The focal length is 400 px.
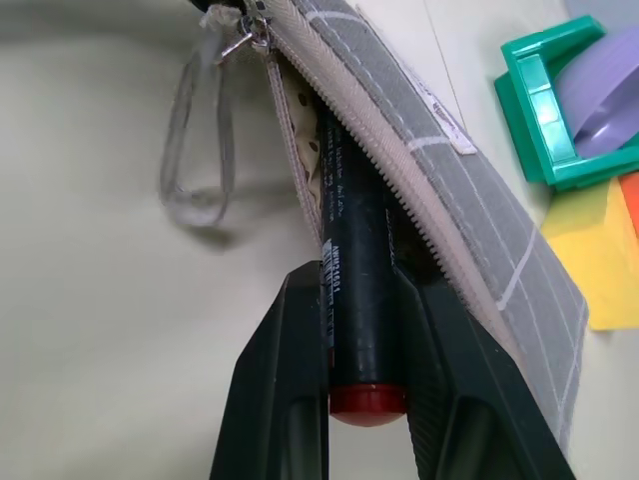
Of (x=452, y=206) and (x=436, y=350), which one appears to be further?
(x=452, y=206)

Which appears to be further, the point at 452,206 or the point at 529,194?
the point at 529,194

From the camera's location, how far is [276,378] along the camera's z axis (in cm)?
6.1

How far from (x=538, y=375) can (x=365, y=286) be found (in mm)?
54

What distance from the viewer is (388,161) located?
0.090m

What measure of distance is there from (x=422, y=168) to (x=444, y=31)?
1.122 ft

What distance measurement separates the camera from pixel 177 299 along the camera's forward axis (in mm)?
151

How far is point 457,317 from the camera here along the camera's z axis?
69 millimetres

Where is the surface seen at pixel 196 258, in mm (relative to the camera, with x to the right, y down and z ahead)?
(-48, 8, 160)

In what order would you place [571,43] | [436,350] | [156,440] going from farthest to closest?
[571,43] → [156,440] → [436,350]

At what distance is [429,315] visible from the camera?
0.069 metres

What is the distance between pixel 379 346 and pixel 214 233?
109 mm

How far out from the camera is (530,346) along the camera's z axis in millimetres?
97

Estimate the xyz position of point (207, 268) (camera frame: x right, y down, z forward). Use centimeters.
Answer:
(-4.4, 1.2, 16.1)

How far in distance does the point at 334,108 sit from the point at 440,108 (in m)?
0.043

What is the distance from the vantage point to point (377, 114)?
9.0 centimetres

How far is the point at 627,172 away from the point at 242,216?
0.338m

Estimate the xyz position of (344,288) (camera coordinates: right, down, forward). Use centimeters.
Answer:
(0.6, 1.0, 8.3)

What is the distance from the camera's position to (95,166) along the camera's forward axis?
0.480ft

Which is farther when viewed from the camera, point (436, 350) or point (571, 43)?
point (571, 43)

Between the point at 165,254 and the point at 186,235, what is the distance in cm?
1.2

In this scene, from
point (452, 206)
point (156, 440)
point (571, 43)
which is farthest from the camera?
point (571, 43)

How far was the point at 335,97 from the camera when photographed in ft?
0.302
